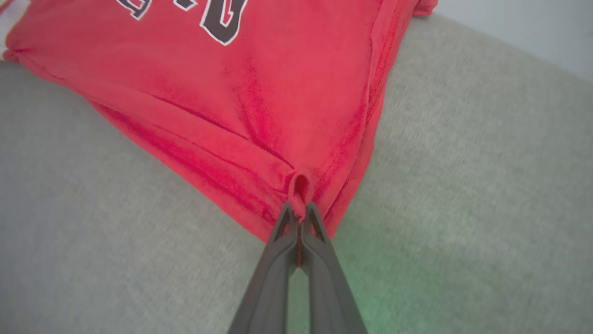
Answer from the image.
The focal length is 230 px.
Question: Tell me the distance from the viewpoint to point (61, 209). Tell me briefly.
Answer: I'd say 0.152 m.

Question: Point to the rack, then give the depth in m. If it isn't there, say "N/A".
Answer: N/A

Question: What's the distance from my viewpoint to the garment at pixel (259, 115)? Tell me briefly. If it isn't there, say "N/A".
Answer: Estimated at 0.155 m.

